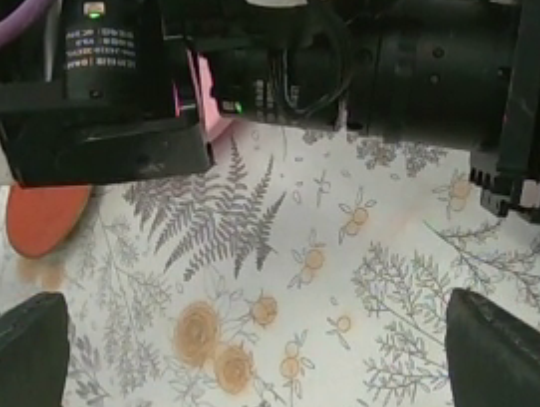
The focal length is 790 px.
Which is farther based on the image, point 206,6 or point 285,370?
point 285,370

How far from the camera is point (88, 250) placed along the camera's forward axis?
584 millimetres

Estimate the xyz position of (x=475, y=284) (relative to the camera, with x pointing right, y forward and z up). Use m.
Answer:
(0.097, 0.370, -0.038)

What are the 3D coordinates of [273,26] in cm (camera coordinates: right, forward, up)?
(0.1, 25.1, 5.6)

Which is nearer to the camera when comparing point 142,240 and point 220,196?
point 220,196

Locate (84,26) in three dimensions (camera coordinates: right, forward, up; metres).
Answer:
(-0.066, 0.276, 0.062)

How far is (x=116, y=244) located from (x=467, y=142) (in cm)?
33.2

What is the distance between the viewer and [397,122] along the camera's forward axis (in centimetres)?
28.9

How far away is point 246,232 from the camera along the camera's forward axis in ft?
1.572

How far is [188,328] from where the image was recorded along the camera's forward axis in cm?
49.2

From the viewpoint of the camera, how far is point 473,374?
129mm

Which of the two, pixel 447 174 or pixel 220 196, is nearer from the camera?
pixel 447 174

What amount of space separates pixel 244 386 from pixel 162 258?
4.61 inches

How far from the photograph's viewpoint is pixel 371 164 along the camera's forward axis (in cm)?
42.9

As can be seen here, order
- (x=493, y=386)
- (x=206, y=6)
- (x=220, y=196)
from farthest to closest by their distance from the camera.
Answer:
(x=220, y=196) > (x=206, y=6) > (x=493, y=386)

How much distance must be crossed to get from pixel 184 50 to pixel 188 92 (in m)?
0.016

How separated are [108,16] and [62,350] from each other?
0.167 m

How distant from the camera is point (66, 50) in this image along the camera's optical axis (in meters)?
0.272

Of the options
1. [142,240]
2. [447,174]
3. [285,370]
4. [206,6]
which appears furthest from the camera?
[142,240]

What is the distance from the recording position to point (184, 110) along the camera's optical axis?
0.903 ft

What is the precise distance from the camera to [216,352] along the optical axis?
47.0 centimetres

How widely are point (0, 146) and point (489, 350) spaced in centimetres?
21.3

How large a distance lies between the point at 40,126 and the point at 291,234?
0.207 metres
